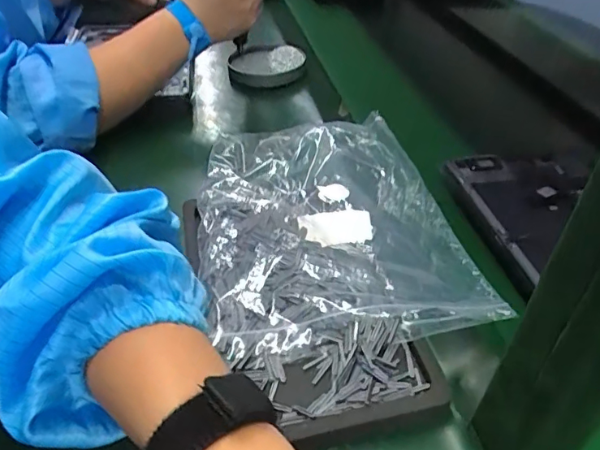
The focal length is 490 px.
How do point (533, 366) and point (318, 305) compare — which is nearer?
point (533, 366)

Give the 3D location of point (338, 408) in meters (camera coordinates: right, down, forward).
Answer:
(0.024, 0.112, 0.303)

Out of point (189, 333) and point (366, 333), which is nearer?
point (189, 333)

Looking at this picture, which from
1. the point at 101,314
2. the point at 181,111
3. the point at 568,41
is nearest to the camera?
the point at 101,314

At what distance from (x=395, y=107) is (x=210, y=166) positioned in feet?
1.739

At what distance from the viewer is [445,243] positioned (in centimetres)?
42.6

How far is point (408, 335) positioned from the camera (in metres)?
0.345

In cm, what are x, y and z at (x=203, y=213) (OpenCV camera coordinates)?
(-8.5, -1.0, 44.0)

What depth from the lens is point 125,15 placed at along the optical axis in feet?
2.813

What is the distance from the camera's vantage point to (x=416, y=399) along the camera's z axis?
30.4cm

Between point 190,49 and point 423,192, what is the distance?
328mm

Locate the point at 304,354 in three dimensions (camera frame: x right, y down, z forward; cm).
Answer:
(0.3, 8.8, 33.7)

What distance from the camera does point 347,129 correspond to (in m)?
0.514

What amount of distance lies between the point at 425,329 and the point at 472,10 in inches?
37.25

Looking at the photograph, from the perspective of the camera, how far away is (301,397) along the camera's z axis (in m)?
0.314

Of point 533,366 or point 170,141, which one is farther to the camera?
point 170,141

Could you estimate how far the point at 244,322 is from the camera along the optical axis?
35.4 cm

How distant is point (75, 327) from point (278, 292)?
0.173 m

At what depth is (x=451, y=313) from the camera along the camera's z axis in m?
0.349

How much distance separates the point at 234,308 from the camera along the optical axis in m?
0.357

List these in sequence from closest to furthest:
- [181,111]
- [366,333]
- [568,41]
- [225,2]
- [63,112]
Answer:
[366,333] → [63,112] → [225,2] → [181,111] → [568,41]

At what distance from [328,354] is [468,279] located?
13.3cm

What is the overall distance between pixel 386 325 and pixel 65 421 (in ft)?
0.674
